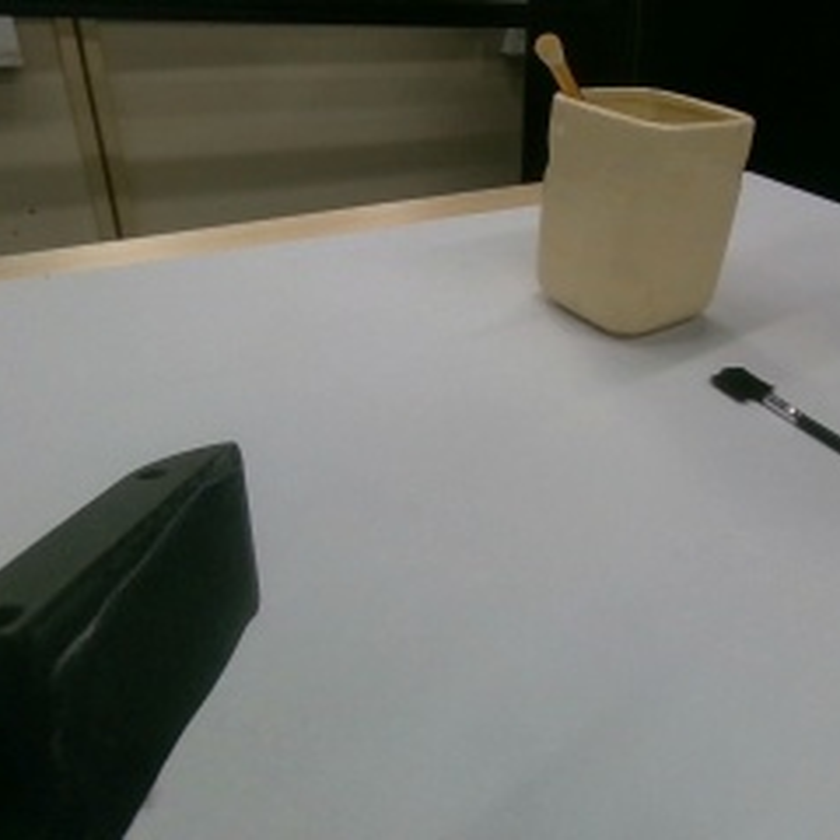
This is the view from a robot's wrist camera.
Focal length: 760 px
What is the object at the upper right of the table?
It is a cream-coloured, squarish cup or holder with a thin stick-like item poking out of it.
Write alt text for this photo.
A robot's wrist view of a white tabletop with household items on it and pale panels behind.
Set the gripper width for the cup at (x=642, y=211): how wide is it? I need it in mm. Leave out the unit.
98
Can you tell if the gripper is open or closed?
Only one dark jaw is clearly in view, so I can't tell for sure whether it is open or closed.
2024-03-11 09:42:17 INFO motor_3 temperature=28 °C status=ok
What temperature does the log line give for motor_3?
28 °C
